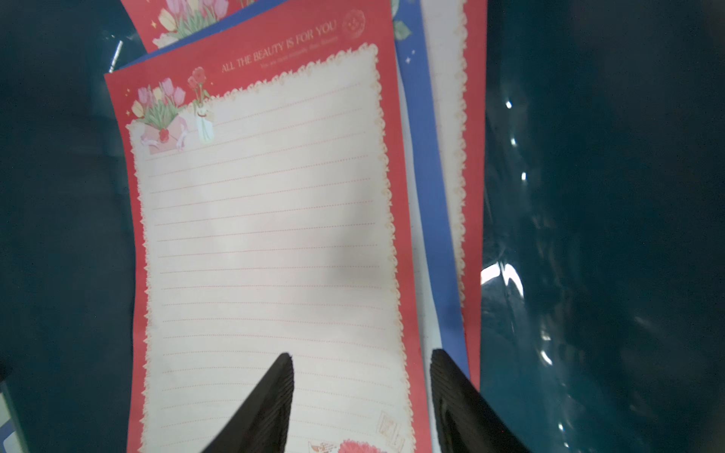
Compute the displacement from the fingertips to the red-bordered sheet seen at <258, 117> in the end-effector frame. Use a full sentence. In the end effector's own frame, reaching the red-bordered sheet seen at <258, 117> takes a move of 5.0 centimeters left, 7.5 centimeters up and 6.7 centimeters forward.
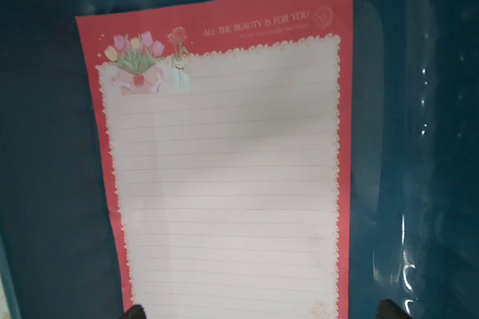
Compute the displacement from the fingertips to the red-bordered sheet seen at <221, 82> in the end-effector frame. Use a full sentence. In the end effector's own frame, reaching the red-bordered sheet seen at <221, 82> takes a move of 2.5 centimeters left, 6.8 centimeters up and 10.0 centimeters forward.
